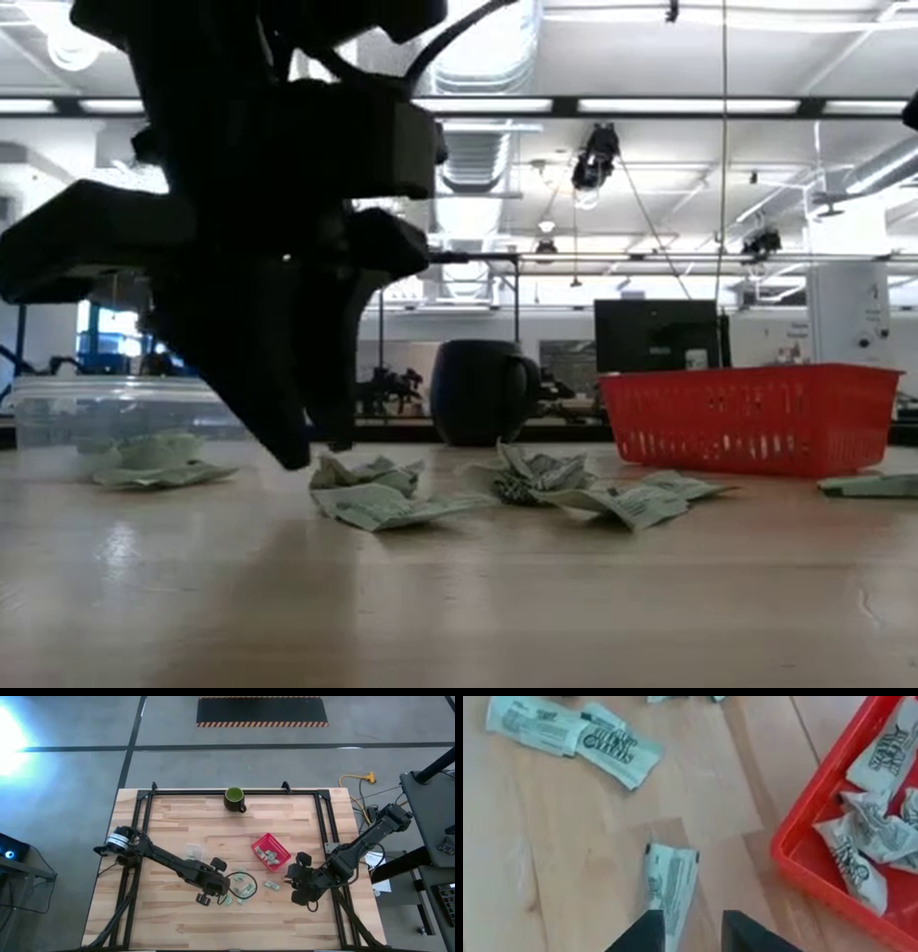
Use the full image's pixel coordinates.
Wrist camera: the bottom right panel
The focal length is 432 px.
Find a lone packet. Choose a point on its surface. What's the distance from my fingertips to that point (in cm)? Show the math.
Where the fingertips would meet: pixel (702, 933), depth ≈ 10.9 cm
Lone packet: pixel (670, 883), depth ≈ 23.4 cm
Ahead = object depth - fingertip depth = 23.4 - 10.9 = 12.5 cm
Right of the fingertips ≈ -0.5 cm
Down from the fingertips ≈ -0.6 cm
Distance = √(ahead² + right² + down²) = √(12.5² + (-0.5)² + (-0.6)²) = 12.5 cm
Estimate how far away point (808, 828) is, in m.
0.241
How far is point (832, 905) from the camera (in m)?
0.203
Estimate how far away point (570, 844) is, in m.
0.245
